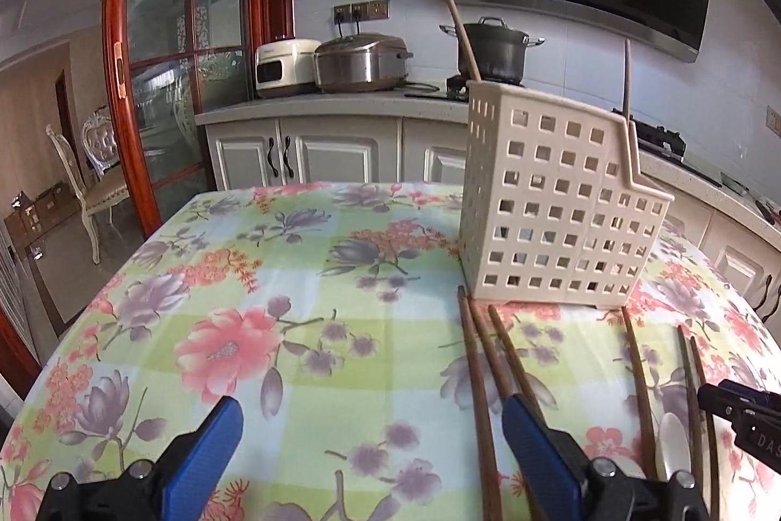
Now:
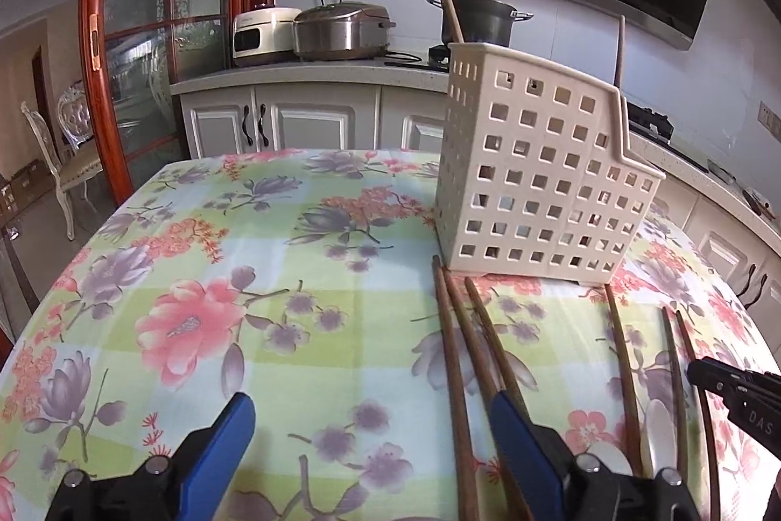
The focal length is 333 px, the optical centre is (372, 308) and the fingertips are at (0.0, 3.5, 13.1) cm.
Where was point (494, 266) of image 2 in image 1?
[516, 294]
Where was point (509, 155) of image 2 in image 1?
[527, 189]
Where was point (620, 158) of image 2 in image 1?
[630, 185]
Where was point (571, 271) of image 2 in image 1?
[588, 295]
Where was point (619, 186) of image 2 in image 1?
[630, 211]
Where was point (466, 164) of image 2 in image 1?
[487, 198]
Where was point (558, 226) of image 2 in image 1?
[575, 253]
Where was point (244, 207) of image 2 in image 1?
[277, 239]
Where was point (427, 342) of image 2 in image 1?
[454, 366]
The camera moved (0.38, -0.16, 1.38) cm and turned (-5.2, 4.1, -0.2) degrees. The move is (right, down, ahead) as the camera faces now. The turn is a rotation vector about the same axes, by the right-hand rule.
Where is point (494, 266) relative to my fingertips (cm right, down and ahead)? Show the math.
Match in image 1: (516, 294)
Lens distortion: small
Corrected for the turn = (516, 294) rotated by (5.2, -4.1, 0.2) degrees = (490, 265)
Parallax in x = 490 - 494 = -4 px, too small to triangulate
Depth ~ 21.2 cm
Right of the camera ~ 8.2 cm
Down from the camera ~ -2.8 cm
From the fingertips = (right, down, depth) - fingertips = (8.2, -2.8, 21.2) - (0.0, 3.5, 13.1) = (8.2, -6.3, 8.1) cm
Between the fingers? no
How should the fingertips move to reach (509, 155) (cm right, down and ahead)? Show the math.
Match in image 1: (527, 189)
Lens distortion: too large to triangulate
Depth ~ 15.6 cm
Right of the camera ~ 7.5 cm
Down from the camera ~ -8.3 cm
From the fingertips = (right, down, depth) - fingertips = (7.5, -8.3, 15.6) - (0.0, 3.5, 13.1) = (7.5, -11.8, 2.5) cm
Between the fingers? no
